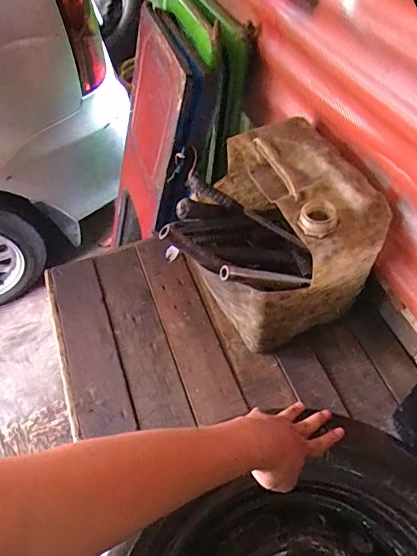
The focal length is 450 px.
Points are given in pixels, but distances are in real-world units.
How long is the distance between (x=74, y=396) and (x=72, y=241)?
38.66 inches

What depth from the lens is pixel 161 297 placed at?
92.1 centimetres

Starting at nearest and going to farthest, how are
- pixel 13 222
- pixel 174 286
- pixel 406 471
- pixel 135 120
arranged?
pixel 406 471 < pixel 174 286 < pixel 135 120 < pixel 13 222

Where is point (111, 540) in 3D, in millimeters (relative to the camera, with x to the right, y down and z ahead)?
(-69, 185, 314)

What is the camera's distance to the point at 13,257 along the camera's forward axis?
1636 millimetres

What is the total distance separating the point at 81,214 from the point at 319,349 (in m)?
1.102

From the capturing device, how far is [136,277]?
94.1 centimetres

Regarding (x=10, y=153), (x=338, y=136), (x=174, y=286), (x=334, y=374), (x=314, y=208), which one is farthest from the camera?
(x=10, y=153)

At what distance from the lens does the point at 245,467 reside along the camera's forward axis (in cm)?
41.5

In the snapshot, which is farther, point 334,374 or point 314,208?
point 334,374

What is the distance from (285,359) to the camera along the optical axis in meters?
0.853

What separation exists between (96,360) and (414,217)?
0.603 m

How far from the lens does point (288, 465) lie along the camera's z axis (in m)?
0.483

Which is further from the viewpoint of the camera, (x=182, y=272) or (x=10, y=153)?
(x=10, y=153)

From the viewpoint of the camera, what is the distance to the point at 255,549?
0.554m

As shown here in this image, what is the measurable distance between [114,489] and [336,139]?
661 millimetres

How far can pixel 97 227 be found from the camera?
1773 mm

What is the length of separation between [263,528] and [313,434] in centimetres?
13.6

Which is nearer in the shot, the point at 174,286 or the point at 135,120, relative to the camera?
the point at 174,286

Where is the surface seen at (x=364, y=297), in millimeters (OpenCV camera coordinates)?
(303, 39, 865)

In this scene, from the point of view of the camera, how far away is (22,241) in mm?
1591

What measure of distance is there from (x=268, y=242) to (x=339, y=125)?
23.0 centimetres

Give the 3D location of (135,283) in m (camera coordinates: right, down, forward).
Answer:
(-0.153, 0.012, 0.936)
